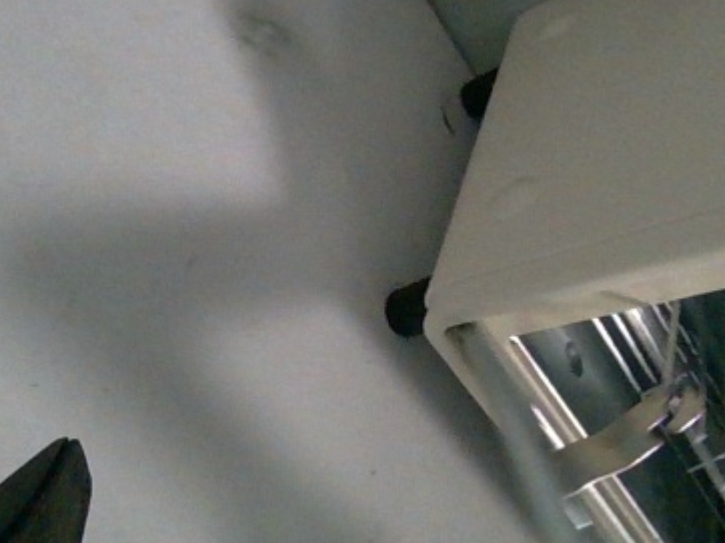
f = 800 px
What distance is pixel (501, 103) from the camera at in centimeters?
From the lens, pixel (501, 103) is about 32.1 cm away.
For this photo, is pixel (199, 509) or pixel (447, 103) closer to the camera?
Between pixel (199, 509) and pixel (447, 103), the lens is nearest to pixel (199, 509).
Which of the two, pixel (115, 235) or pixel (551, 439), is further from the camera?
Of pixel (115, 235) and pixel (551, 439), the one sitting further away is pixel (551, 439).
